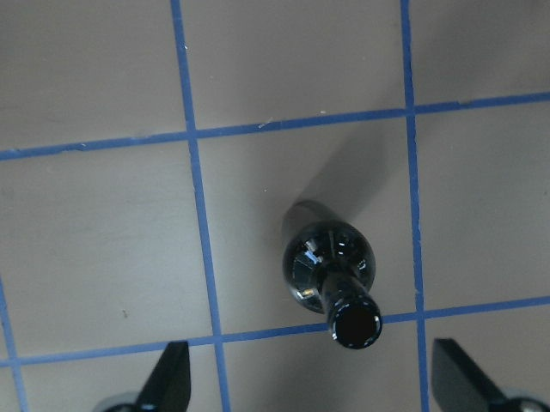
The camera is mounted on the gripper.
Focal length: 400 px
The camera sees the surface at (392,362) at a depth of 48.0cm.
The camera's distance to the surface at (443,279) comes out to 46.8cm.
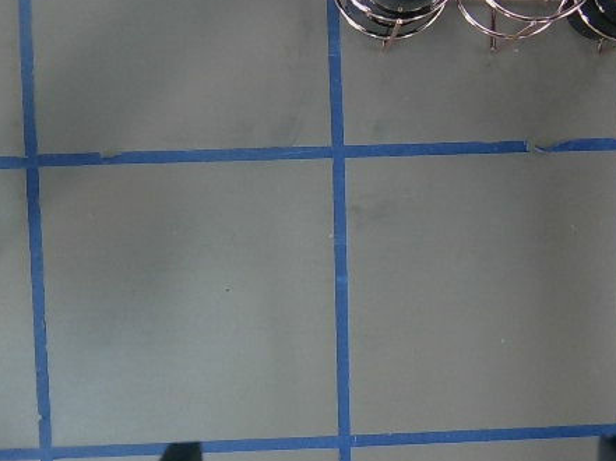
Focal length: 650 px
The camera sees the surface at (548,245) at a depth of 52.1cm.
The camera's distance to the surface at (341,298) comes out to 53.1cm.
